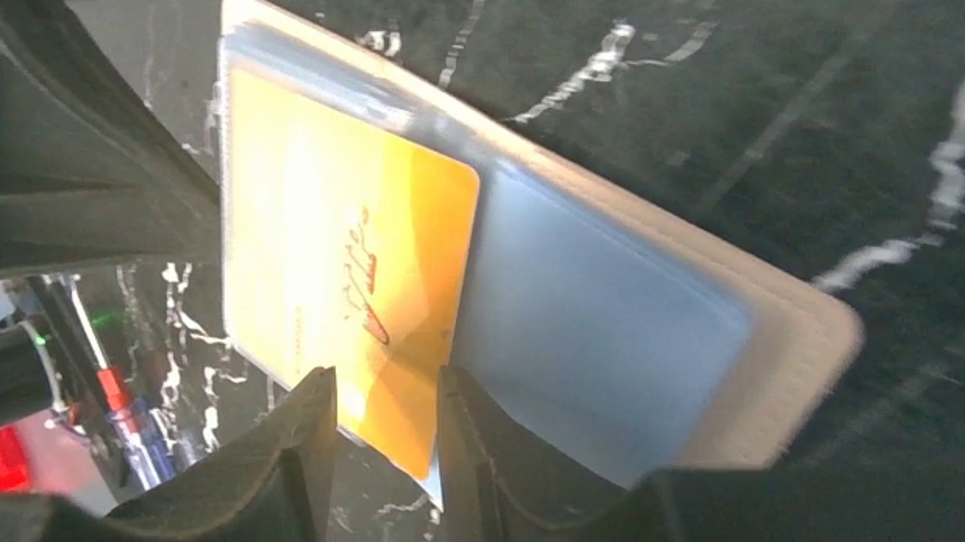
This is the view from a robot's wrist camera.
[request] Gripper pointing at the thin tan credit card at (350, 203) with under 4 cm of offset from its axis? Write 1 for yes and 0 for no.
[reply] 1
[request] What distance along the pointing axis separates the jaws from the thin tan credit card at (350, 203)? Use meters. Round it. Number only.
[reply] 0.03
